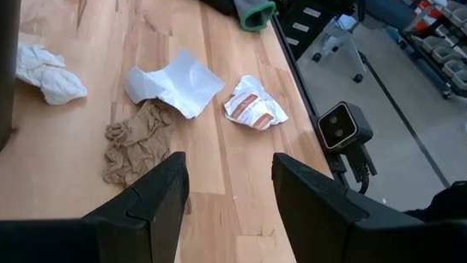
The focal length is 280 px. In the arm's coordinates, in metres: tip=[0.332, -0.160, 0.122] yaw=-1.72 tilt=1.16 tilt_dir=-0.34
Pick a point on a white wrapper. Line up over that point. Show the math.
White wrapper: pixel (174, 82)
Going straight down, the gripper lands at: (151, 260)
Gap right in the picture: about -0.003 m
Gap up in the picture: about 0.169 m
Picture right, in the arm's axes = (cos(yaw), sin(yaw)) = (cos(-1.72), sin(-1.72)) = (-0.149, -0.989)
Picture up, in the arm's axes = (-sin(yaw), cos(yaw)) = (0.989, -0.149)
Move = gap right * picture right + gap up * picture up = -0.003 * (-0.149, -0.989) + 0.169 * (0.989, -0.149) = (0.168, -0.022) m
Goal = tip + move = (0.332, -0.160) + (0.168, -0.022) = (0.500, -0.182) m
Distance to move = sqrt(0.168^2 + (-0.022)^2) = 0.169 m
Lined up already (within 0.02 m)? 0.169 >= 0.02, so no
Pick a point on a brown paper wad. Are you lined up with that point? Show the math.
Brown paper wad: pixel (131, 141)
Going straight down, the gripper lands at: (151, 260)
Gap right in the picture: about -0.031 m
Gap up in the picture: about 0.087 m
Picture right, in the arm's axes = (cos(yaw), sin(yaw)) = (cos(-1.72), sin(-1.72)) = (-0.149, -0.989)
Picture up, in the arm's axes = (-sin(yaw), cos(yaw)) = (0.989, -0.149)
Move = gap right * picture right + gap up * picture up = -0.031 * (-0.149, -0.989) + 0.087 * (0.989, -0.149) = (0.091, 0.018) m
Goal = tip + move = (0.332, -0.160) + (0.091, 0.018) = (0.423, -0.142) m
Distance to move = sqrt(0.091^2 + 0.018^2) = 0.093 m
Lined up (within 0.02 m)? 0.093 >= 0.02, so no
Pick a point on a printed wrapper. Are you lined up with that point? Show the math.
Printed wrapper: pixel (254, 105)
Going straight down, the gripper lands at: (151, 260)
Gap right in the picture: about 0.087 m
Gap up in the picture: about 0.165 m
Picture right, in the arm's axes = (cos(yaw), sin(yaw)) = (cos(-1.72), sin(-1.72)) = (-0.149, -0.989)
Picture up, in the arm's axes = (-sin(yaw), cos(yaw)) = (0.989, -0.149)
Move = gap right * picture right + gap up * picture up = 0.087 * (-0.149, -0.989) + 0.165 * (0.989, -0.149) = (0.150, -0.111) m
Goal = tip + move = (0.332, -0.160) + (0.150, -0.111) = (0.482, -0.271) m
Distance to move = sqrt(0.150^2 + (-0.111)^2) = 0.187 m
Lined up (within 0.02 m)? 0.187 >= 0.02, so no
